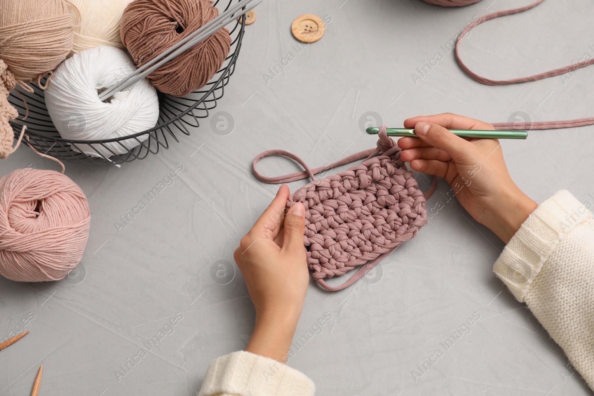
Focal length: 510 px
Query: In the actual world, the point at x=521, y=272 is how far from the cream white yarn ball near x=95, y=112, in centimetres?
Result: 44.1 cm
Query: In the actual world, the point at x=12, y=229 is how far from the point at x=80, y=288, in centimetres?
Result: 9.9 cm
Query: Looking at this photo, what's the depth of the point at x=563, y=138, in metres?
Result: 0.584 m
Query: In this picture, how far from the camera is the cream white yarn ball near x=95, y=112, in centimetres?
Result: 46.3 cm
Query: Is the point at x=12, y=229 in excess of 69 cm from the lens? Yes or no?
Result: no
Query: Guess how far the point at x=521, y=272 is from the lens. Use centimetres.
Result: 51.4 cm
